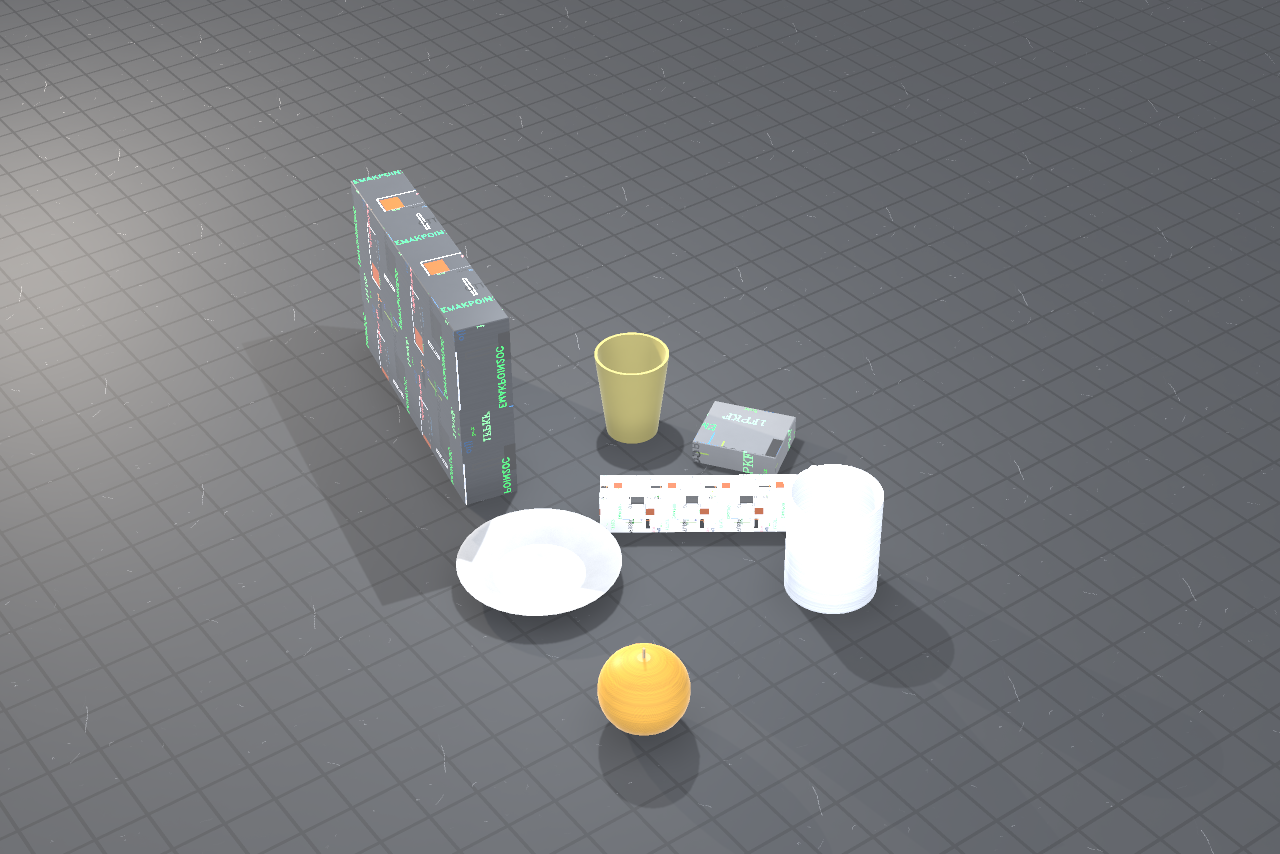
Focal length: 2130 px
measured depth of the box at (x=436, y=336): 2.05 metres.
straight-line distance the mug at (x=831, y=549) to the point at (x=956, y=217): 0.74 metres.
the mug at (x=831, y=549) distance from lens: 1.93 metres.
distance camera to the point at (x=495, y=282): 2.44 metres.
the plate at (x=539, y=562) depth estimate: 2.04 metres.
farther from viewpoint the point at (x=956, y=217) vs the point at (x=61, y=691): The point at (x=956, y=217).
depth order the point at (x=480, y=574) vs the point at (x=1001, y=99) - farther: The point at (x=1001, y=99).
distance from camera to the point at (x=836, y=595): 1.97 metres.
